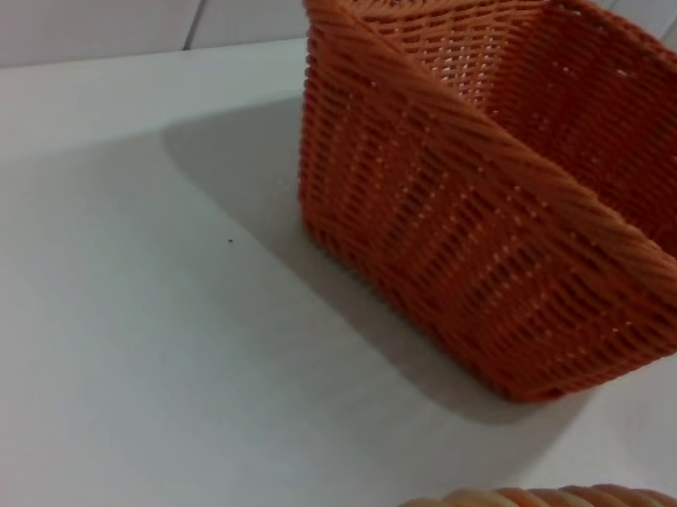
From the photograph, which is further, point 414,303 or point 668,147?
point 668,147

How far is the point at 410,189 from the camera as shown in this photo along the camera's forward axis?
29.4 centimetres

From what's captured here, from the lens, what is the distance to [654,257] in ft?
0.80

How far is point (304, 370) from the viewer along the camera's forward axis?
0.28 m

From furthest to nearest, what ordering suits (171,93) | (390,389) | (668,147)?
(668,147), (171,93), (390,389)

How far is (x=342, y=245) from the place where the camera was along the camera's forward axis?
0.33 metres

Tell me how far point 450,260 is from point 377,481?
8.5 centimetres

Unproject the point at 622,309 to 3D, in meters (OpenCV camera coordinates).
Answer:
(0.089, 0.018, 0.256)

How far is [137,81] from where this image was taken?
0.38m

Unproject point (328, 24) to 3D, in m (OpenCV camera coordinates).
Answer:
(-0.004, -0.083, 0.286)

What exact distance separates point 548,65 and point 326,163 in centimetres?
23.5

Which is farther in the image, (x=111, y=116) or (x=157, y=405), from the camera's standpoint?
(x=111, y=116)

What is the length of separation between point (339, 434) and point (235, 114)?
196mm

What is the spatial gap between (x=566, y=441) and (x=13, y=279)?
21.7 centimetres

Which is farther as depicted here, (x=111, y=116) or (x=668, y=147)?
(x=668, y=147)

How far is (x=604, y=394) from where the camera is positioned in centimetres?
36.0

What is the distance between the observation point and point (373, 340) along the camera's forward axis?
315 millimetres

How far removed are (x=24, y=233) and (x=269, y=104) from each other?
0.18 m

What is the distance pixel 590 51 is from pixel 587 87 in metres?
0.02

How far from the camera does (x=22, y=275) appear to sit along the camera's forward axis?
10.20 inches

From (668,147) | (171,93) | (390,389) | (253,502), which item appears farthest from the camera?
(668,147)

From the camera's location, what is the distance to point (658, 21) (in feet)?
3.42

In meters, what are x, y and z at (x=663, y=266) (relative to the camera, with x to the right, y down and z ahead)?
(0.096, 0.004, 0.242)
